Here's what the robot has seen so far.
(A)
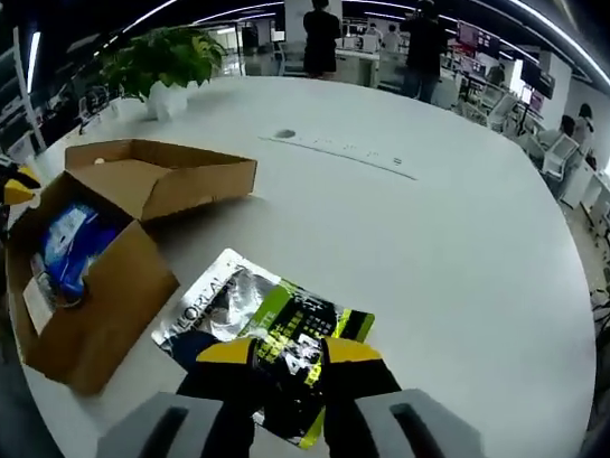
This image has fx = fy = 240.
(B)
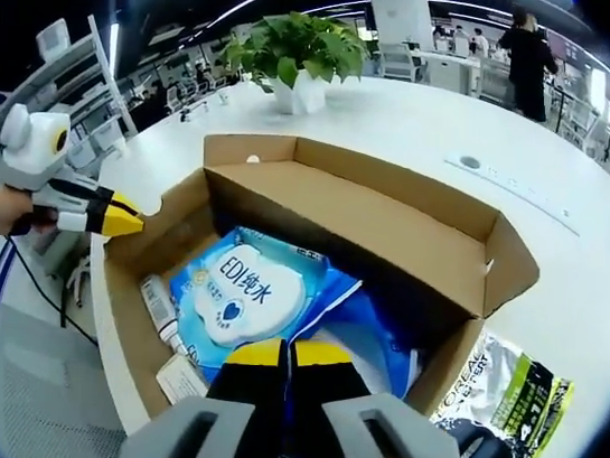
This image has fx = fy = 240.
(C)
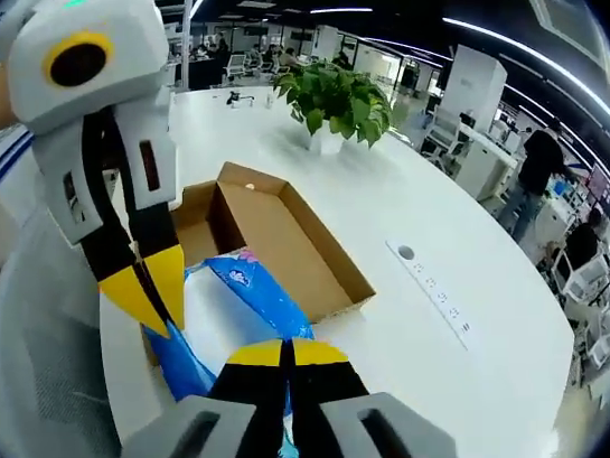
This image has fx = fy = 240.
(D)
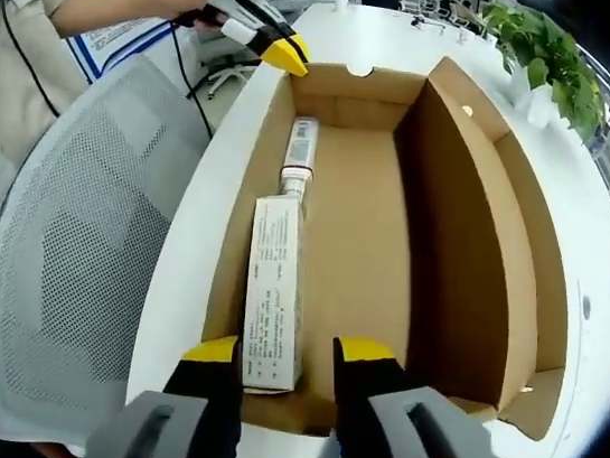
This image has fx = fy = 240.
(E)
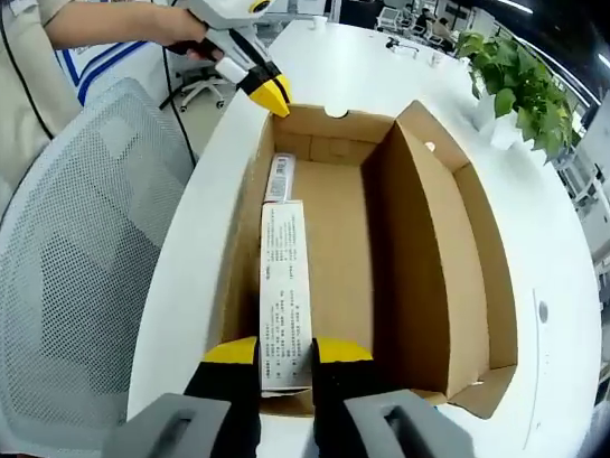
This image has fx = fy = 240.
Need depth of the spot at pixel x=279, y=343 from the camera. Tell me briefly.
The depth is 0.108 m.
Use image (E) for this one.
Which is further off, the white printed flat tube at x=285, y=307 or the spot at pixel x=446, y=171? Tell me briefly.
The spot at pixel x=446, y=171 sits farther back.
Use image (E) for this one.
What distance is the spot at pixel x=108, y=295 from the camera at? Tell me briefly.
0.185 m from the camera.
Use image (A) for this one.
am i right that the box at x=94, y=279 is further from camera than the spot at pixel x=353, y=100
No.
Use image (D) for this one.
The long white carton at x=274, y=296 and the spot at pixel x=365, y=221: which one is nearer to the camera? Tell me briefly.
The long white carton at x=274, y=296 is nearer the lens.
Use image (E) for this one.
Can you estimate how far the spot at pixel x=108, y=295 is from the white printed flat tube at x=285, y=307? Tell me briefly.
Close to 0.219 m.
